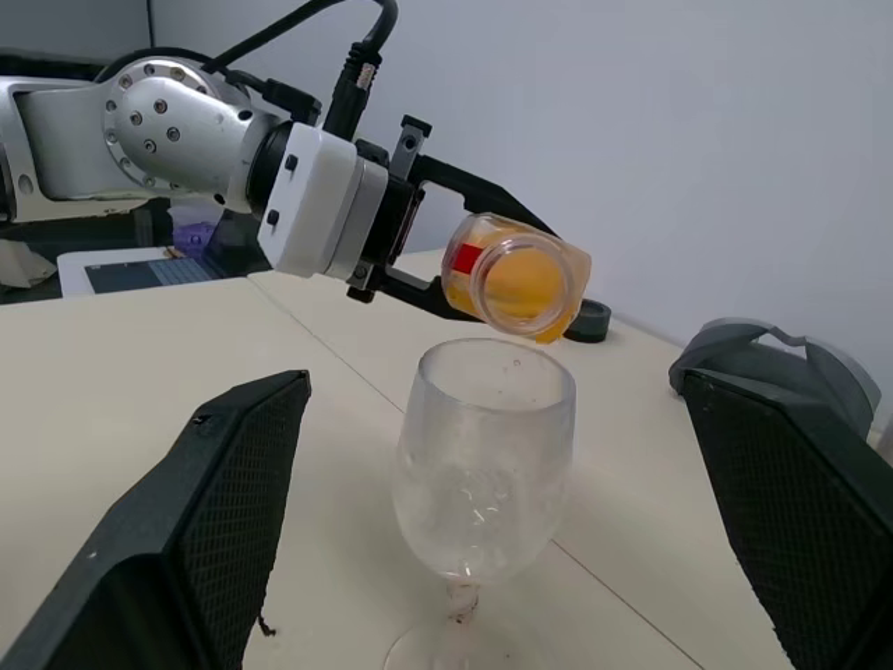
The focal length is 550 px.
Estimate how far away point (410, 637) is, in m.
0.298
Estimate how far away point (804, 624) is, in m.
0.069
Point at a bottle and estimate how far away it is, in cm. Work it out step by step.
Position in the image: (509, 275)
Endpoints: (448, 248), (579, 307)
Apparent span = sqrt((579 - 448)^2 + (307 - 248)^2) = 144 px
True span: about 5.8 cm
Distance from the camera = focal length * true span / apparent span = 550 * 5.8 / 144 = 22.2 cm
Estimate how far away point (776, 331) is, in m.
0.526
